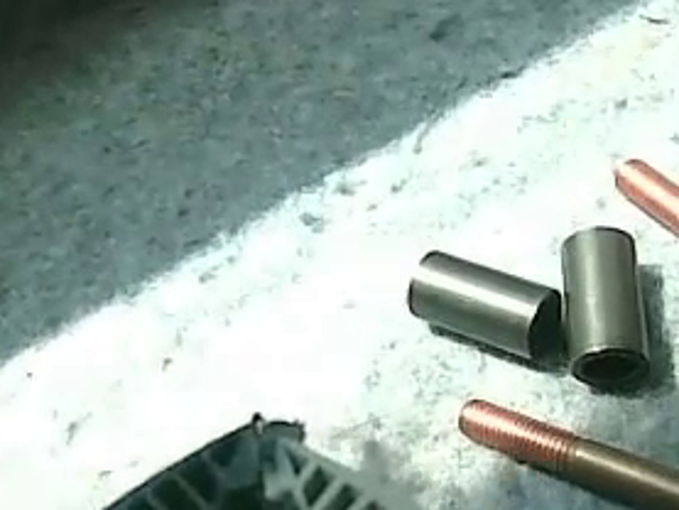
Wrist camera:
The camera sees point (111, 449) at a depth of 28.9cm.
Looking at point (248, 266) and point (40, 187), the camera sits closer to point (248, 266).
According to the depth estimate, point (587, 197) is 28.6cm from the camera.
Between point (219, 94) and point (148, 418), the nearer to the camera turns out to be point (148, 418).
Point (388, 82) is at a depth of 33.2cm.
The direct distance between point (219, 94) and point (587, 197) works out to 12.8cm.
